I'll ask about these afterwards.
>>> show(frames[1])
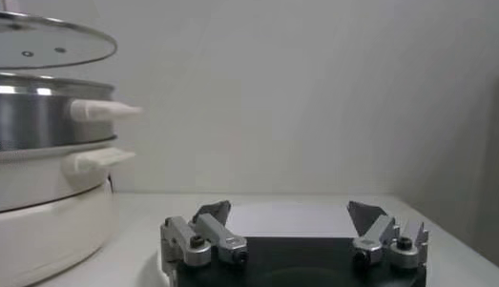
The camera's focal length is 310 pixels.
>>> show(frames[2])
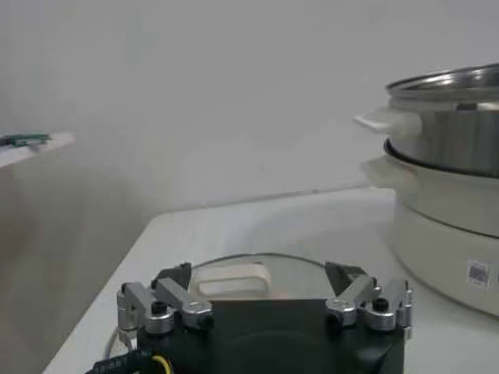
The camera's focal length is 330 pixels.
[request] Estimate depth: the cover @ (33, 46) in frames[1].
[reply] 381 mm
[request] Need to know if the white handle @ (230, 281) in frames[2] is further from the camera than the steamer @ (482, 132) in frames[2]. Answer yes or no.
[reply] yes
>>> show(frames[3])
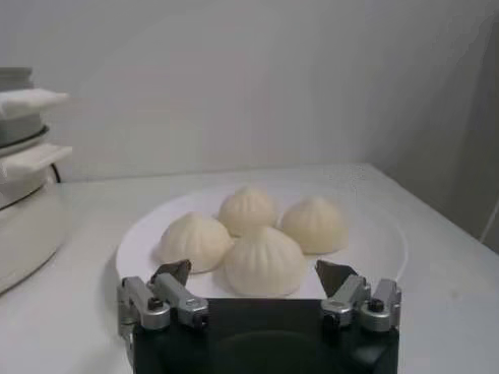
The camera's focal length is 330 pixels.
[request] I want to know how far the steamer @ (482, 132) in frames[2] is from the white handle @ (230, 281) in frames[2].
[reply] 263 mm
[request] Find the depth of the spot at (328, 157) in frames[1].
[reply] 707 mm
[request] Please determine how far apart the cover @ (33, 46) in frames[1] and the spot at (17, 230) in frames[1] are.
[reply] 208 mm
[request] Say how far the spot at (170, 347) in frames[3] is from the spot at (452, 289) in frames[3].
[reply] 328 mm
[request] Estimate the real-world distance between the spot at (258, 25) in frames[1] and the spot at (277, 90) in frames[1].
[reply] 147 mm
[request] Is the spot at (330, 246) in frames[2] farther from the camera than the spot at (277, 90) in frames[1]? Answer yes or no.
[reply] no
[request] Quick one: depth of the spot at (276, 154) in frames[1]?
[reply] 710 mm
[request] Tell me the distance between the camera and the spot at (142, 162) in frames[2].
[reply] 711 mm
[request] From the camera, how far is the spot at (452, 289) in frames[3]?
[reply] 349 mm
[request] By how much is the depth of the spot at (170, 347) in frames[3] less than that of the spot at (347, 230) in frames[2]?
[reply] 413 mm
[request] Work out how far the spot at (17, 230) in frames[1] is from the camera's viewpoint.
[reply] 332 mm
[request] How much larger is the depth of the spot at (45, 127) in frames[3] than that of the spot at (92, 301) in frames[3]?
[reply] 62 mm
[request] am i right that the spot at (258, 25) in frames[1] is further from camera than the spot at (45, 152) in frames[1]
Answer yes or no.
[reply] yes
